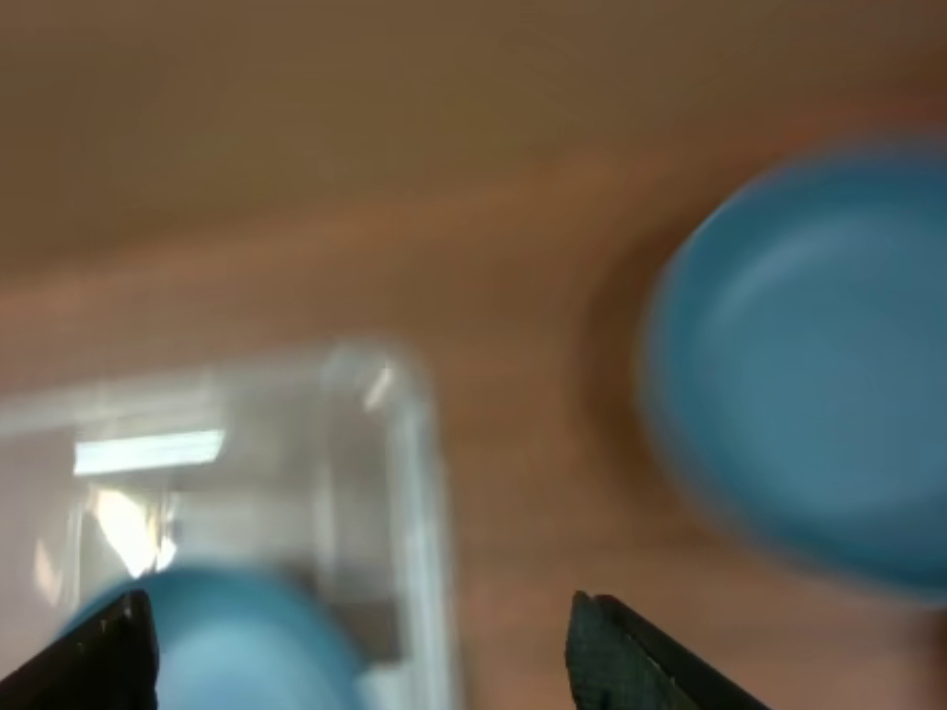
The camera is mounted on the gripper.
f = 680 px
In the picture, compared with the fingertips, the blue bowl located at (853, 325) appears higher.
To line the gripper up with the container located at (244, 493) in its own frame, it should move 8.0 cm left and 15.6 cm down.
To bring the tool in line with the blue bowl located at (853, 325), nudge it right.
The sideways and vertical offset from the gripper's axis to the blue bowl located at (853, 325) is 23.5 cm right and 4.6 cm down.
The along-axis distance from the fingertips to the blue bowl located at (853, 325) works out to 24.7 cm.
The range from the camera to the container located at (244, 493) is 39.6 cm.
